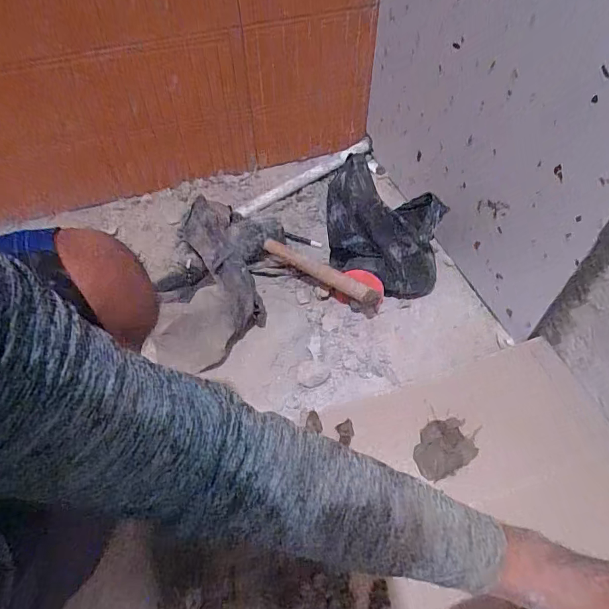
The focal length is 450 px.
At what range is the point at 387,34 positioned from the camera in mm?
770

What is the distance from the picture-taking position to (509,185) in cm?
63.8

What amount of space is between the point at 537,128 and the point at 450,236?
0.256 metres

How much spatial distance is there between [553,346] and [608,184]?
10.11 inches

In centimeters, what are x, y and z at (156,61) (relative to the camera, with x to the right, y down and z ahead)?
(-24.8, -40.5, 73.3)

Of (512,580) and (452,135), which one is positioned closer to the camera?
(512,580)

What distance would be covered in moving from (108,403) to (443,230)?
2.280 feet

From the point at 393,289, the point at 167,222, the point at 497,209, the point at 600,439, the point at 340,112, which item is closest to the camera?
the point at 600,439

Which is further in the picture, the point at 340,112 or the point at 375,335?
the point at 340,112

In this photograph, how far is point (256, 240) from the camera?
77.4 cm

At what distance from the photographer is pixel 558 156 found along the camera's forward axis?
541 millimetres

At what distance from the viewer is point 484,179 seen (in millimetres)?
686

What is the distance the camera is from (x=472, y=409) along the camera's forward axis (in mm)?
617

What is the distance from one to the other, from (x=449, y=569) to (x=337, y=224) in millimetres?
518

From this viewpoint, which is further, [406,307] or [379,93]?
[379,93]

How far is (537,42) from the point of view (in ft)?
1.743

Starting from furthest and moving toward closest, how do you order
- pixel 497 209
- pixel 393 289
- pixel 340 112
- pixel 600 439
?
pixel 340 112
pixel 393 289
pixel 497 209
pixel 600 439

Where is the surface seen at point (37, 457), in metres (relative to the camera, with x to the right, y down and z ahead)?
(-0.124, 0.071, 0.207)

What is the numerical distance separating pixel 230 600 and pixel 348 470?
0.289 m

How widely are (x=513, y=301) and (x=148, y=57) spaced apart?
0.731m

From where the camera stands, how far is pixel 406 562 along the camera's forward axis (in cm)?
30.1

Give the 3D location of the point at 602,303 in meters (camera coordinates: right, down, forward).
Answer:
(0.372, -0.001, 0.565)

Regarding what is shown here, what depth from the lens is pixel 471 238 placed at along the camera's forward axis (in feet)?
2.451
